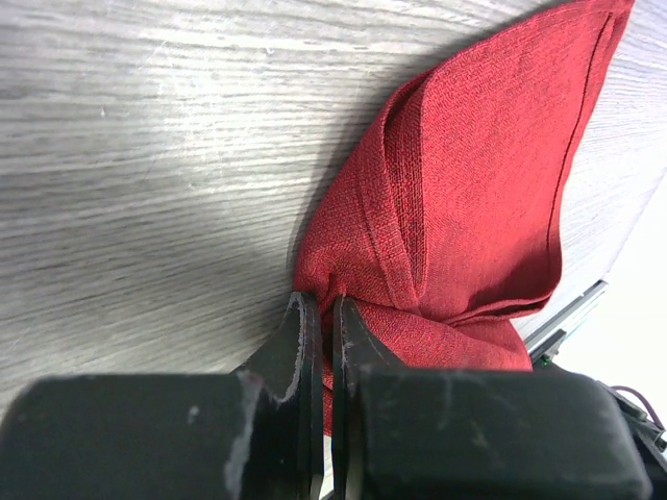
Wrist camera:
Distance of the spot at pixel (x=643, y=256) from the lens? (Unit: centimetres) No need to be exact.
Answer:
65 centimetres from the camera.
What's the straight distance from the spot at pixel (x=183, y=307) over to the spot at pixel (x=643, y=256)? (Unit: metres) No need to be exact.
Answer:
Close to 0.76 metres.
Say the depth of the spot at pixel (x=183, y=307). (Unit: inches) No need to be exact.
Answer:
Maybe 5 inches.
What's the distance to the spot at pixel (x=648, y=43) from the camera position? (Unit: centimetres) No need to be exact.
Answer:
It's about 28 centimetres away.
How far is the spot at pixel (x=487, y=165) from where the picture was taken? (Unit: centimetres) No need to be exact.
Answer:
19 centimetres, roughly.
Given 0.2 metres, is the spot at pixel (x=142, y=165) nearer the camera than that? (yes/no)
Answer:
yes
